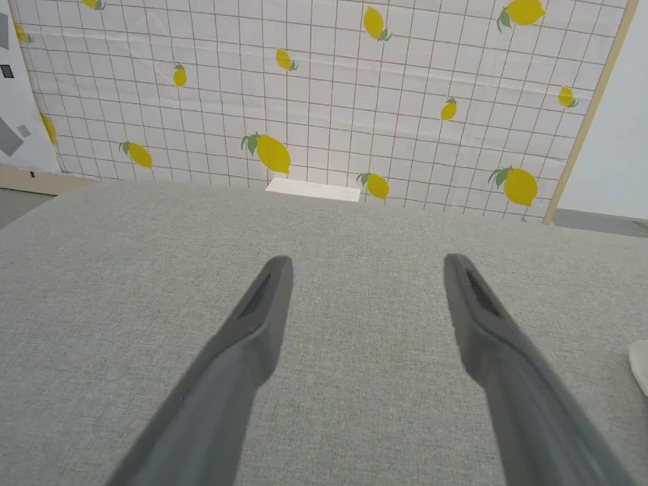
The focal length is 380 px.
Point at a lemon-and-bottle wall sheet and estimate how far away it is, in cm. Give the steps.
Location: (394, 84)
Opposite edges: (35, 97), (590, 97)
Apparent size = 590 - 35 = 555 px
True size ≈ 125.9 cm
Distance from the camera = focal length × true size / apparent size = 380 × 125.9 / 555 = 86.2 cm
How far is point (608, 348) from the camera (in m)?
0.26
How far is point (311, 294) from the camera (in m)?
0.28
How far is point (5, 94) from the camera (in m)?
0.89
